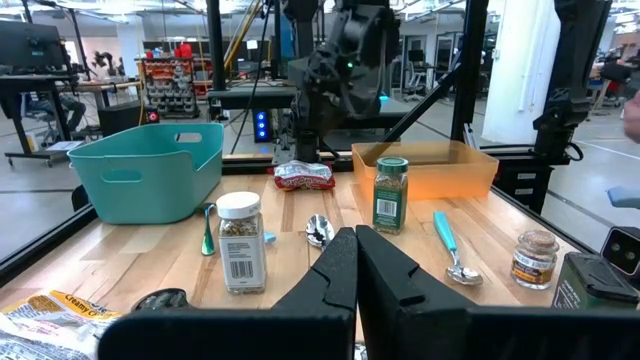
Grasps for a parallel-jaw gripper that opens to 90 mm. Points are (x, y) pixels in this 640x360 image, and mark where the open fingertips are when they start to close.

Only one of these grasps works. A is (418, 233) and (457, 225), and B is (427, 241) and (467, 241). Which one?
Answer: B

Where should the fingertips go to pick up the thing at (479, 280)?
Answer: [[436, 246], [463, 247]]

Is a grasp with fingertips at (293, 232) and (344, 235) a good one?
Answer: Yes

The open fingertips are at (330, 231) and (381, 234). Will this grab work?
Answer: No

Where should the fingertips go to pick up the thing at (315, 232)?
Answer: [[300, 233], [336, 236]]

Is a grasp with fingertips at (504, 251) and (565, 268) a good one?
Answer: Yes

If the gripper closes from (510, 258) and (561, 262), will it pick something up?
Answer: Yes

